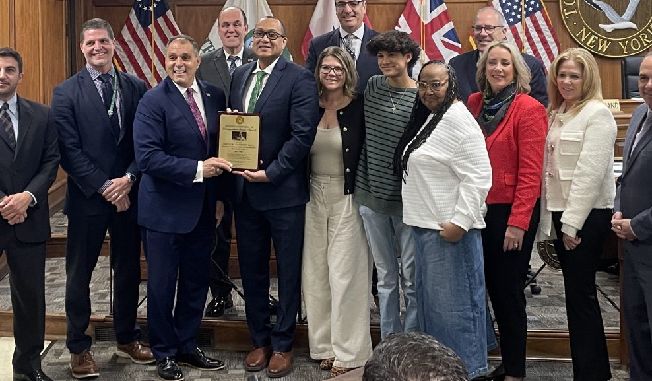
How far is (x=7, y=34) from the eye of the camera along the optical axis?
6.00 metres

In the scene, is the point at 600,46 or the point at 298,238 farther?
the point at 600,46

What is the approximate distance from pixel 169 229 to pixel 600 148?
1.88 meters

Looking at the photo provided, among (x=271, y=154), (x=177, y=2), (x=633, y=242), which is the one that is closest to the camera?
(x=633, y=242)

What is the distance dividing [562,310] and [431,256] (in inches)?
65.9

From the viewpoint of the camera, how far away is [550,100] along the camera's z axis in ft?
11.4

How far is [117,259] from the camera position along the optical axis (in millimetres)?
4021

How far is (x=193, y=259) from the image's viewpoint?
3955mm

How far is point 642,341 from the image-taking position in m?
3.34

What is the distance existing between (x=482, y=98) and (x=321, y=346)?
1.39 meters

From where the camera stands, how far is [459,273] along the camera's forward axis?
11.0ft

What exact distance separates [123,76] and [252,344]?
1.48m

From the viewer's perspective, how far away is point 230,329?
432 cm

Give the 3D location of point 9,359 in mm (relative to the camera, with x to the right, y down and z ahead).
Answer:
(-1588, 848, 4240)

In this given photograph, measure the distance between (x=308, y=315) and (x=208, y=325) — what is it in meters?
0.64

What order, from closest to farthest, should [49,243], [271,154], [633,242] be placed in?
[633,242] → [271,154] → [49,243]

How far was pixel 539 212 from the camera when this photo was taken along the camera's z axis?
11.3 feet

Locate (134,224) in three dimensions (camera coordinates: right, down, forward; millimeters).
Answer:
(-910, 160, 4003)

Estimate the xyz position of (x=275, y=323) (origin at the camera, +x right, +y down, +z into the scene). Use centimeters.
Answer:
(-25, 65, 412)

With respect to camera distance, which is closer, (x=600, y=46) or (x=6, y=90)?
(x=6, y=90)

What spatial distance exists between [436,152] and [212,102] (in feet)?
3.82

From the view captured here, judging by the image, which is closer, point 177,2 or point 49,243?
point 49,243

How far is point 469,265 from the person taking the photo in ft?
11.0
